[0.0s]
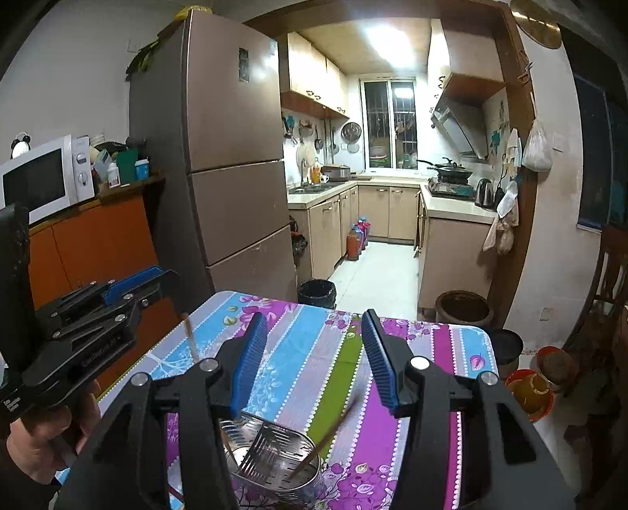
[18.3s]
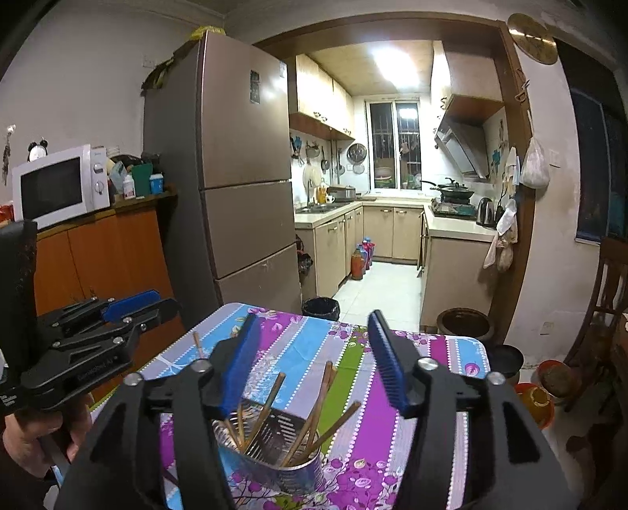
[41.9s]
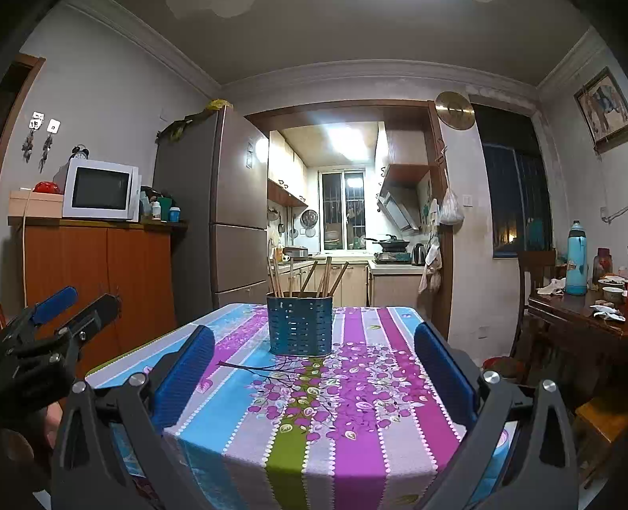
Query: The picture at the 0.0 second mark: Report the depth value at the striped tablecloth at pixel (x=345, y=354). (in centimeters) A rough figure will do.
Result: Roughly 47 cm from the viewpoint.
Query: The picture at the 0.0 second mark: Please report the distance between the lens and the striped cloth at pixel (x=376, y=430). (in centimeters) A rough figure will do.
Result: About 30 cm.
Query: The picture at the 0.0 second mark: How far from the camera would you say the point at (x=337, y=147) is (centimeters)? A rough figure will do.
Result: The point at (x=337, y=147) sits about 317 cm away.
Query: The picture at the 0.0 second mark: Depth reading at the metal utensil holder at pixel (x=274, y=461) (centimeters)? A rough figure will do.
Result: Roughly 25 cm from the viewpoint.
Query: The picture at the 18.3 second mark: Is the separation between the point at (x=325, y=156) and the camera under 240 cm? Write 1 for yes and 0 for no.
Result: 0
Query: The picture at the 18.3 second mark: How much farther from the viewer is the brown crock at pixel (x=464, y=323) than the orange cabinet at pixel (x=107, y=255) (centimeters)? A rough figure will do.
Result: 67 cm more distance.
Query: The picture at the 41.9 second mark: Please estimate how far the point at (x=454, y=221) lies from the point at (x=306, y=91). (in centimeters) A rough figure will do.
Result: About 155 cm, straight-line.
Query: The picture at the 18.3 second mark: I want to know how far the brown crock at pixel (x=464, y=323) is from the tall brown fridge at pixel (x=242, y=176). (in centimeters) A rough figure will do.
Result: Close to 154 cm.
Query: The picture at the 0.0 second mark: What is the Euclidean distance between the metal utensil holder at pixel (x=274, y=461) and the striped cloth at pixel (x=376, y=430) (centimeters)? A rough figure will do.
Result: Somewhere around 16 cm.
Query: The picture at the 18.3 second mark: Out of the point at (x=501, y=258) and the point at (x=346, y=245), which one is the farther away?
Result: My answer is the point at (x=346, y=245).
